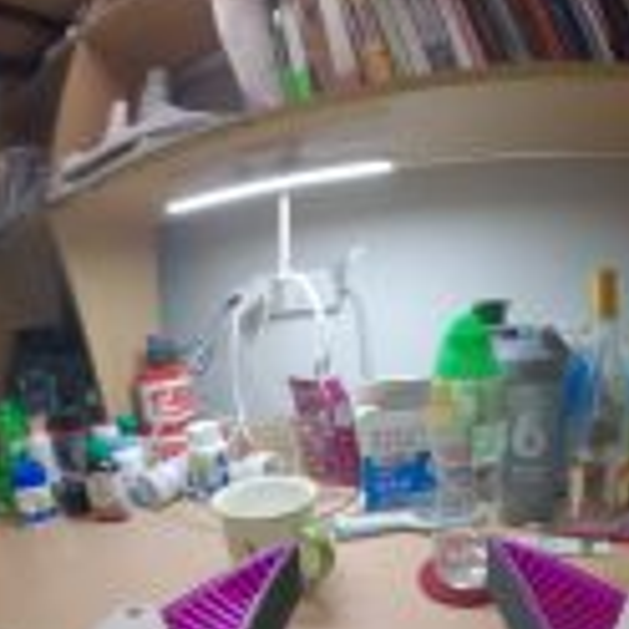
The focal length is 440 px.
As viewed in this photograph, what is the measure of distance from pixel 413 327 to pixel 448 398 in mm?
442

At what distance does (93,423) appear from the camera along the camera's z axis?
2.201ft

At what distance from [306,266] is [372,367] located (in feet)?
0.731

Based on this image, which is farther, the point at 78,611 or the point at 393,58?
the point at 393,58

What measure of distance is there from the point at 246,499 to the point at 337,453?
19.3cm

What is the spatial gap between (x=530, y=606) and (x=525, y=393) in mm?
343

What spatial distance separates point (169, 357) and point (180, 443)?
5.76 inches

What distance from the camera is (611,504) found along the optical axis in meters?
0.346

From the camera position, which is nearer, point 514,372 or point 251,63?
point 514,372

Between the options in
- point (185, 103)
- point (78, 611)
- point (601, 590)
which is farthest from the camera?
point (185, 103)

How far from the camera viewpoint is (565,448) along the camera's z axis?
39.2 cm

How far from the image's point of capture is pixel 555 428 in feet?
1.281

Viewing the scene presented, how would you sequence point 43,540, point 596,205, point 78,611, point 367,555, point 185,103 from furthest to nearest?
point 185,103 → point 596,205 → point 43,540 → point 367,555 → point 78,611

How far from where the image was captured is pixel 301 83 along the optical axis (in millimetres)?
458

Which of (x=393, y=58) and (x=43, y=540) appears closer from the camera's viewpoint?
(x=393, y=58)

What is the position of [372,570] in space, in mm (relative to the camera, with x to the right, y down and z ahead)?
(49, 244, 374)

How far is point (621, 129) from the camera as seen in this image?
397mm

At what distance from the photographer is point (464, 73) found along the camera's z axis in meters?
0.340

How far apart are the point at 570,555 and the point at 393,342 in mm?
484

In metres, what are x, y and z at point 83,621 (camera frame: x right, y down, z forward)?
(-0.232, 0.264, 0.290)

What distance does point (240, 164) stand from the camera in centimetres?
50.4

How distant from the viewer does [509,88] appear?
34.1 cm

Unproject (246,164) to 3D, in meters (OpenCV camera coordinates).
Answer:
(-0.085, -0.177, 0.503)
